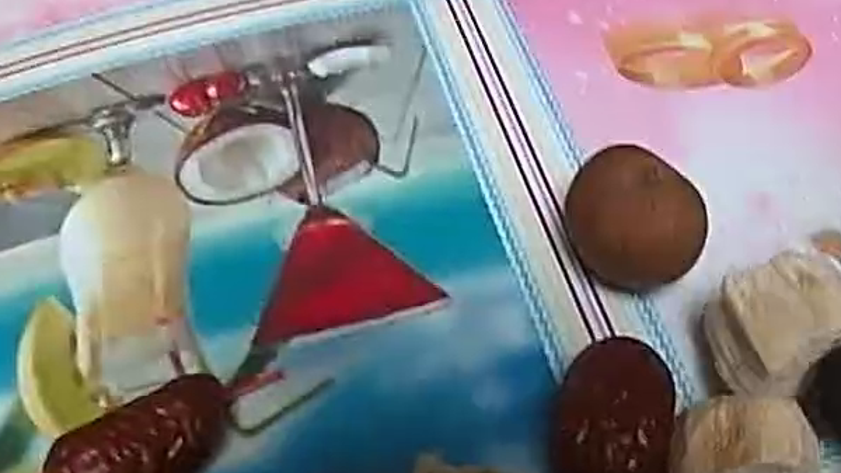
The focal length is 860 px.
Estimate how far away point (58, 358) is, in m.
0.134
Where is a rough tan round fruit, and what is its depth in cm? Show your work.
Position in the image: (634, 215)
Edges: (572, 180), (695, 262)
Span in pixels = √((695 - 572)² + (262 - 180)²) = 148 px
Actual span ≈ 2.5 cm
Depth = focal length × actual span / span in pixels = 860 × 2.5 / 148 = 14.5 cm
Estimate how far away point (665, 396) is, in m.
0.128
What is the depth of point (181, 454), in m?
0.120
